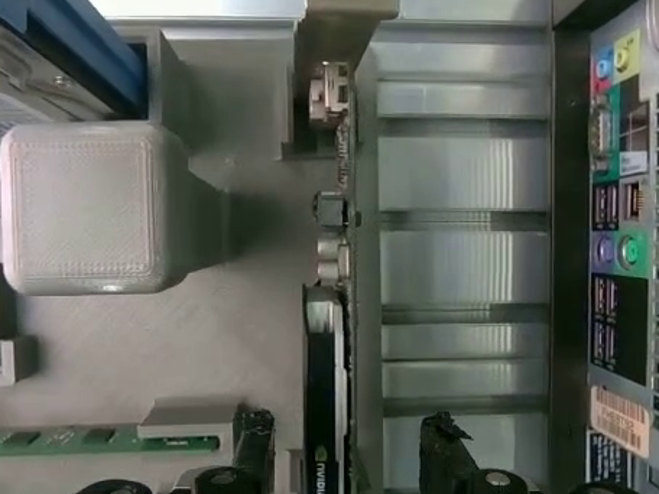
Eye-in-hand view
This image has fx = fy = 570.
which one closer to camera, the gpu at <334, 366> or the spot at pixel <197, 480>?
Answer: the spot at pixel <197, 480>
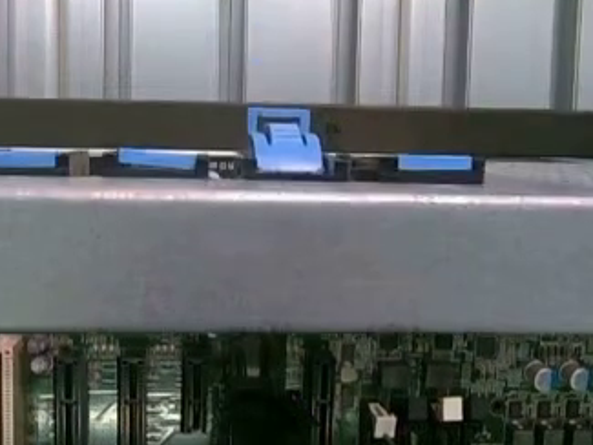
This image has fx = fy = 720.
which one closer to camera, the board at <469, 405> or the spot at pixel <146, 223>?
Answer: the spot at pixel <146, 223>
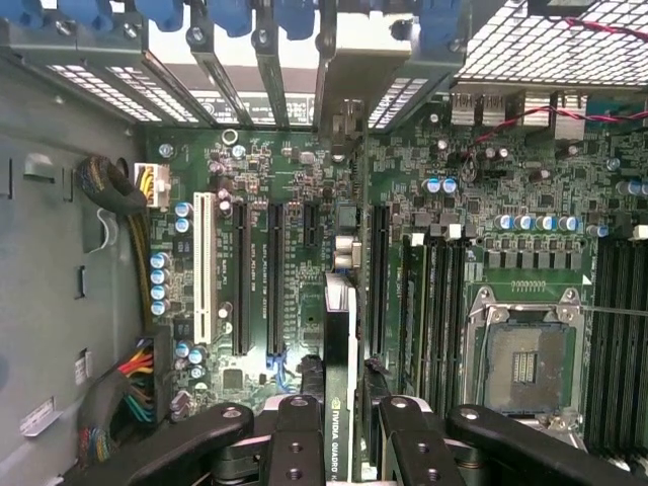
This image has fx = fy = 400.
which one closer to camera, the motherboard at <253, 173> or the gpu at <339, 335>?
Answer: the gpu
